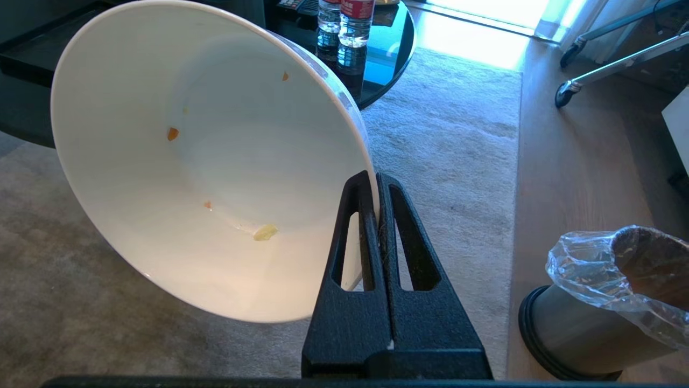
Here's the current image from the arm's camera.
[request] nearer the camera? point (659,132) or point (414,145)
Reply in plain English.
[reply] It looks like point (414,145) is nearer.
